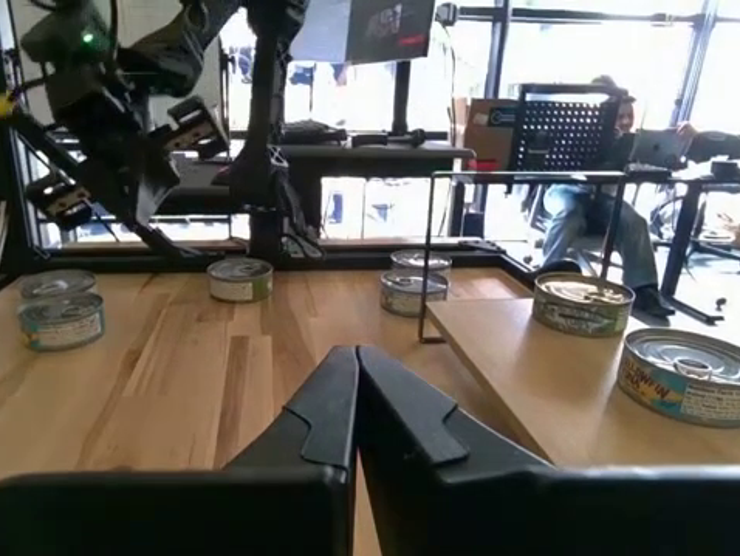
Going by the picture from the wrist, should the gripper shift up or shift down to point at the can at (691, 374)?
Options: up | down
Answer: down
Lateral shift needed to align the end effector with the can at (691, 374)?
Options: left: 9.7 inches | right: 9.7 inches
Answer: right: 9.7 inches
